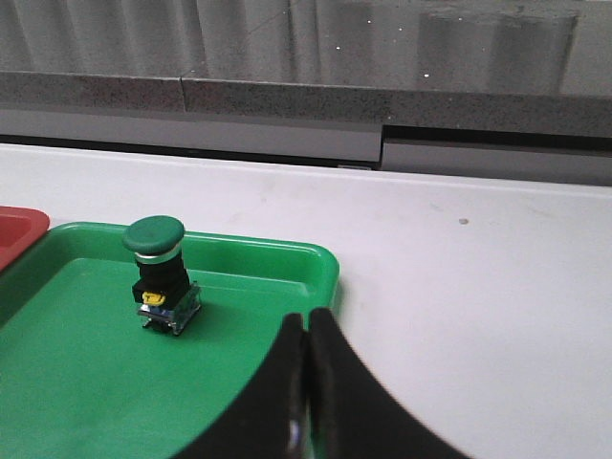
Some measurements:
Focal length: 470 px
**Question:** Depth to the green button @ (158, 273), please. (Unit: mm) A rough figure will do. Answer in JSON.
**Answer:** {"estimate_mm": 306}

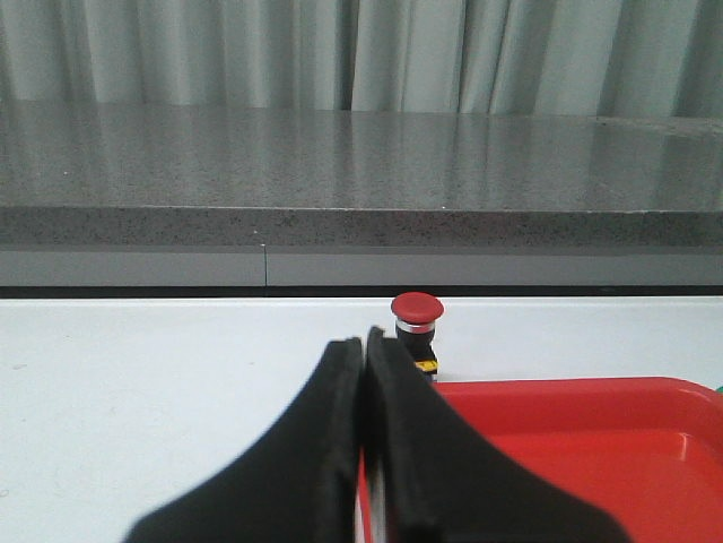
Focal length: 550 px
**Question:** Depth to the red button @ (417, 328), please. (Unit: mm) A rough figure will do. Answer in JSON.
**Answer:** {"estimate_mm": 399}

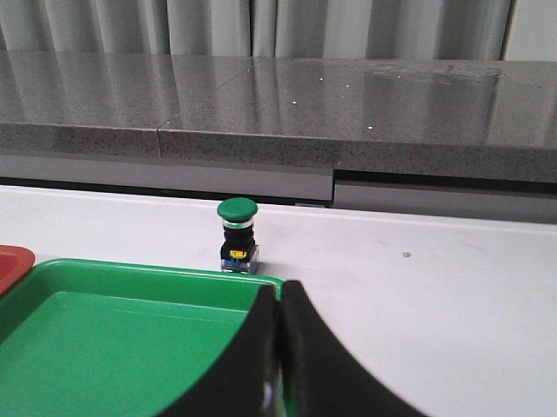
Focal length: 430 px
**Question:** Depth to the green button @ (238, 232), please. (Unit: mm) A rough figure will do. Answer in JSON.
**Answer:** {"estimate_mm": 398}

